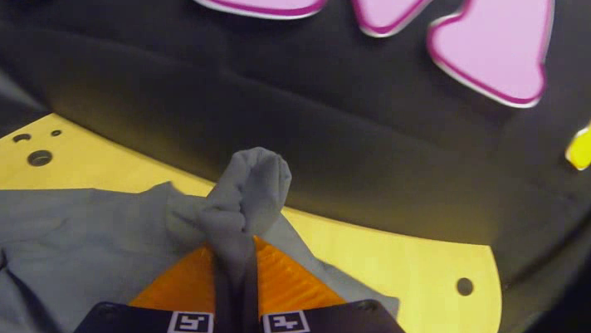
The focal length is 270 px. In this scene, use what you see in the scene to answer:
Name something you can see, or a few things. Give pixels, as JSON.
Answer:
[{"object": "garment", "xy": [65, 242]}]

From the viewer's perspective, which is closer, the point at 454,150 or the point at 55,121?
the point at 454,150

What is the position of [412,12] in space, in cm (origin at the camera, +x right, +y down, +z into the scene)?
(9.8, -12.4, 15.8)

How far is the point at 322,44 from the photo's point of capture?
196 mm

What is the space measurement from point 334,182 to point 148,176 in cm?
27.1

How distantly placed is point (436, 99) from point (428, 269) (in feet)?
0.968

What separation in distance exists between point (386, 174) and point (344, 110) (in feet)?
0.389

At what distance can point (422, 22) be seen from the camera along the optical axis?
0.164m

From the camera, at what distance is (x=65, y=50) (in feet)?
0.731

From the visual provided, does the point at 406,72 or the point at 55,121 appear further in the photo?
the point at 55,121

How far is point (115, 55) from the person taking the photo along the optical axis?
22.7 cm

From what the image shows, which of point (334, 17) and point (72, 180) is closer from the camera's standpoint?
point (334, 17)

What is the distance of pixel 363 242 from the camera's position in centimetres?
38.1

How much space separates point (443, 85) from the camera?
0.680ft

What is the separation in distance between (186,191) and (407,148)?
0.979 ft

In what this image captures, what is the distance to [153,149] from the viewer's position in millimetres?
373

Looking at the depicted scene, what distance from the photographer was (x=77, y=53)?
227mm

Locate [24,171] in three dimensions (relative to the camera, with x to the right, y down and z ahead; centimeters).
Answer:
(-40.8, 3.4, 25.2)
